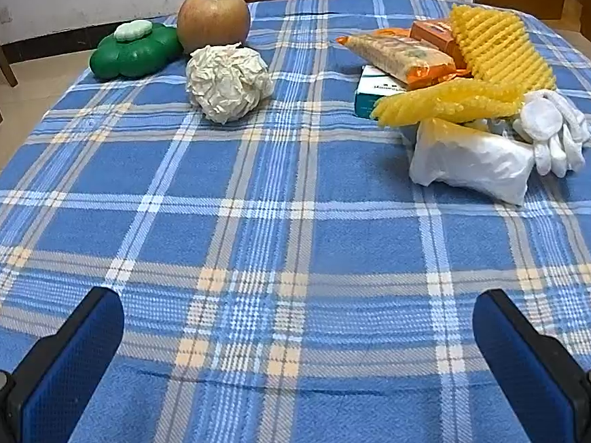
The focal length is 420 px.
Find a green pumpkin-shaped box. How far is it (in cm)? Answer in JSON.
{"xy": [138, 47], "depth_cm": 34.7}
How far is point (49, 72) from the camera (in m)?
1.79
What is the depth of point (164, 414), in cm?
13.1
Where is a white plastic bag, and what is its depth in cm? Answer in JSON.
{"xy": [455, 155], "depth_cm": 20.9}
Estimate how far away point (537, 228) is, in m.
0.20
